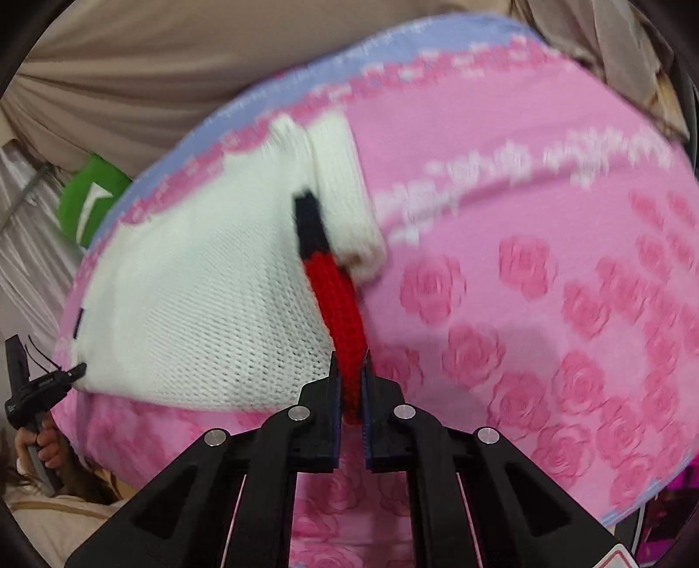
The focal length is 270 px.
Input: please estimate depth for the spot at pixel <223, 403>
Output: I'd estimate 13.2 centimeters.
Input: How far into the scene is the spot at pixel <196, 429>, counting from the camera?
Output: Close to 15.2 centimeters.
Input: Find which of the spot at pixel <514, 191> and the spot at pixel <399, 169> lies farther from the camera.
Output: The spot at pixel <399, 169> sits farther back.
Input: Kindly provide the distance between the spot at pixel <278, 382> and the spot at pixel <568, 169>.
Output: Around 24.6 centimeters.
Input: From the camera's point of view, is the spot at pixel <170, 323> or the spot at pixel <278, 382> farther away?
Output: The spot at pixel <170, 323>, I'd say.
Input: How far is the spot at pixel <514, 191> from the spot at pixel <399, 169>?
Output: About 8.8 centimeters, straight-line.
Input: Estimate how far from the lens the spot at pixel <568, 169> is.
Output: Roughly 14.2 centimeters from the viewpoint.
